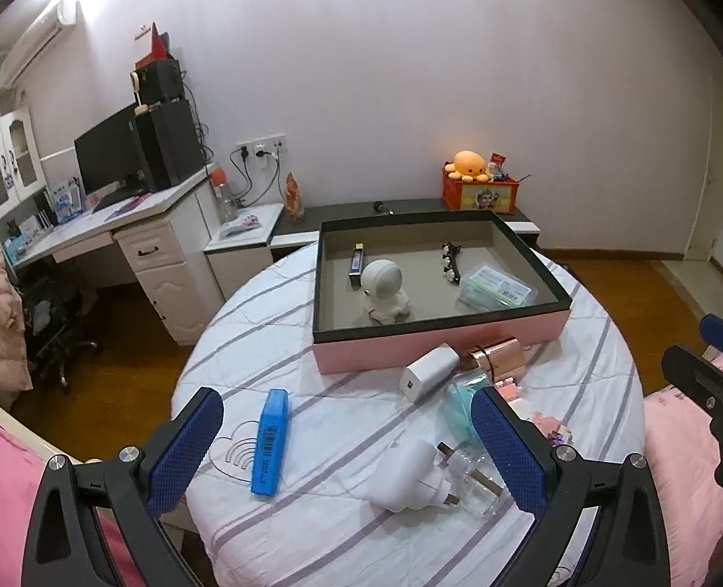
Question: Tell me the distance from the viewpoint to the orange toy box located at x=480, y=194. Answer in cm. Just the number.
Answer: 121.7

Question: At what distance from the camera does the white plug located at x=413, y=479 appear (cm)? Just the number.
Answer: 17.0

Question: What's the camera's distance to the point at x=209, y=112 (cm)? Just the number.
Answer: 110.3

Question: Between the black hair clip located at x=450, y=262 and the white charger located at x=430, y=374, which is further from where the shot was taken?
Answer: black hair clip

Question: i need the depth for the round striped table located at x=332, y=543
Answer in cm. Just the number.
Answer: 16.5

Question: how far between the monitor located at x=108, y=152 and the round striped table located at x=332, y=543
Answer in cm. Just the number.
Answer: 174.0

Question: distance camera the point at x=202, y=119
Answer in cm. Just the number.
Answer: 111.9

